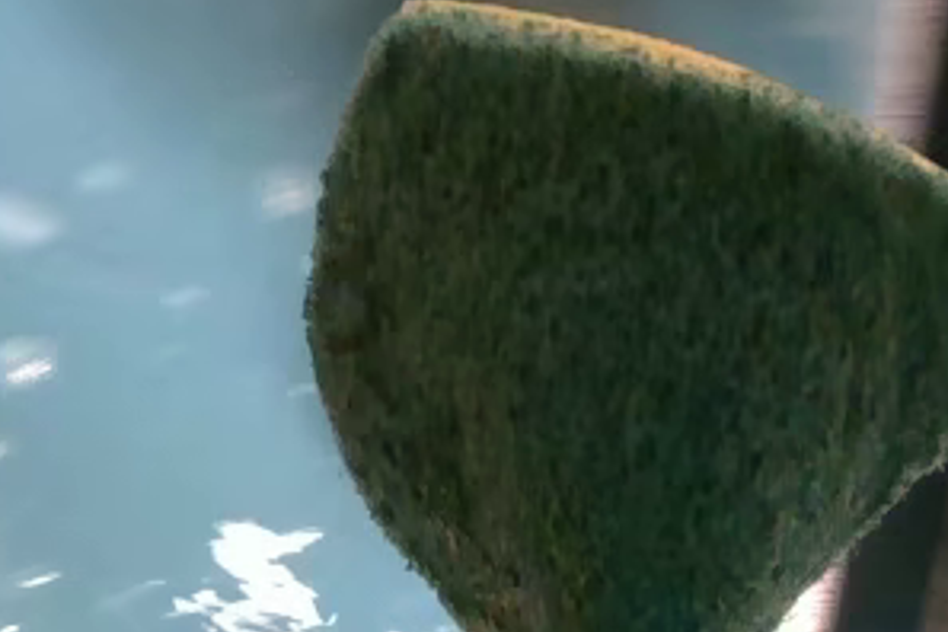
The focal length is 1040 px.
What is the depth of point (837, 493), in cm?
8.0
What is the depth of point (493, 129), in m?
0.08
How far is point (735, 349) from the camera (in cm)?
7.9
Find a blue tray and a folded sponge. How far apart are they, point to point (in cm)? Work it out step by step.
Blue tray: at (17, 410), depth ≈ 16.0 cm
Folded sponge: at (652, 381), depth ≈ 7.9 cm
Offset across the image ≈ 9.7 cm
Depth offset = 16.0 - 7.9 = 8.1 cm
Total distance = √(offset across the image² + depth offset²) = √(9.7² + 8.1²) = 12.6 cm
